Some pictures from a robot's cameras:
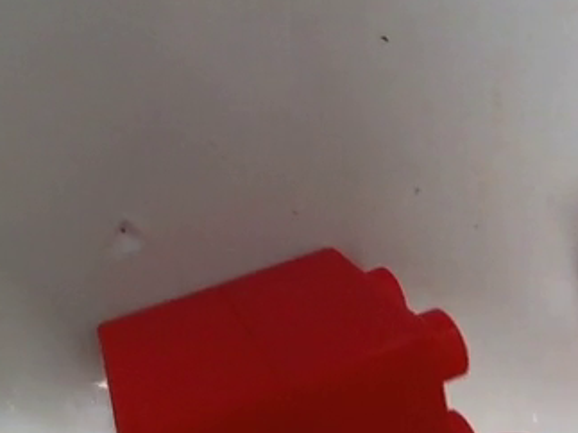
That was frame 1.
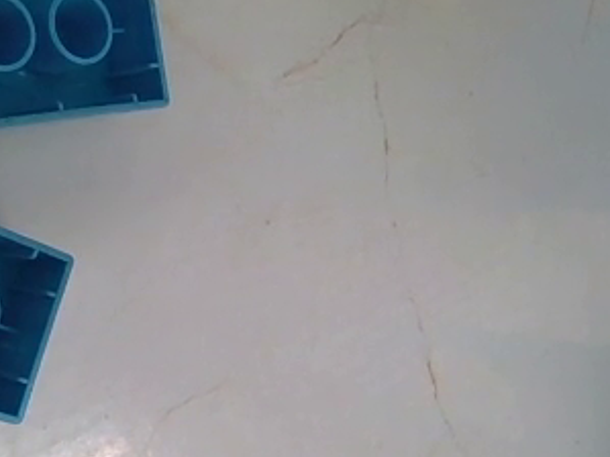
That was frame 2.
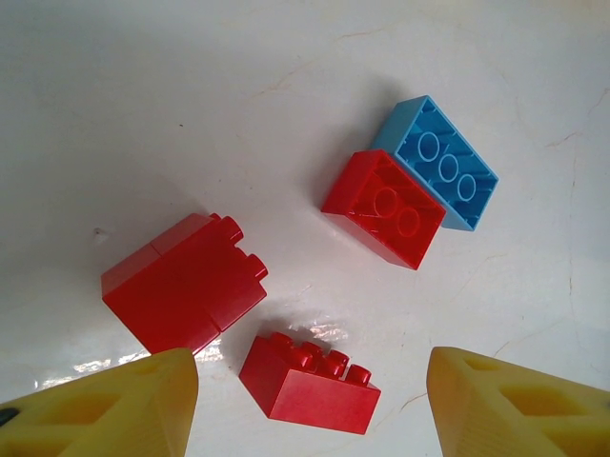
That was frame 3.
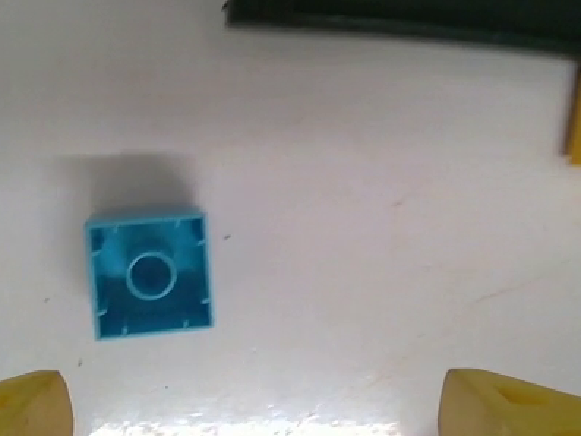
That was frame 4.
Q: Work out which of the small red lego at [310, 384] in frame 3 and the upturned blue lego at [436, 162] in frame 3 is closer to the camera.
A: small red lego
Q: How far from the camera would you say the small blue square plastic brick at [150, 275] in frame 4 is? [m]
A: 0.153
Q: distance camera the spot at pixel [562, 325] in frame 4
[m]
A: 0.210
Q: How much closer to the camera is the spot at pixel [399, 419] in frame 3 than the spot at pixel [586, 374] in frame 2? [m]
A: 0.131
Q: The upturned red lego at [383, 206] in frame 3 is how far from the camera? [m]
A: 0.158
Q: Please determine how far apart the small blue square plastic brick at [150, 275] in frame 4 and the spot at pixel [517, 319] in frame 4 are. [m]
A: 0.128
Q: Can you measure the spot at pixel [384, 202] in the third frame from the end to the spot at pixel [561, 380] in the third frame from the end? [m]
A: 0.130
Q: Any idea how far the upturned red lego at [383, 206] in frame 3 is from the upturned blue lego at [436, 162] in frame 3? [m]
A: 0.036
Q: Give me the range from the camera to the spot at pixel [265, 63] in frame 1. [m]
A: 0.101
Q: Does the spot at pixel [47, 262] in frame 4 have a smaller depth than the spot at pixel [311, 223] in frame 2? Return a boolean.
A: true
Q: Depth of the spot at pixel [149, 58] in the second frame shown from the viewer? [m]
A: 0.154
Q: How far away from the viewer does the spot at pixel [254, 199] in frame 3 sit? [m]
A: 0.152
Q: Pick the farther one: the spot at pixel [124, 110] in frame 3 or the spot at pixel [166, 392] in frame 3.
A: spot at pixel [124, 110] in frame 3
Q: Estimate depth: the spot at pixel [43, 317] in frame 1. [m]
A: 0.100
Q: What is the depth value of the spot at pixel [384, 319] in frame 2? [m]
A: 0.243
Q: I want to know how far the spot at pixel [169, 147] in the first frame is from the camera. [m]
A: 0.100
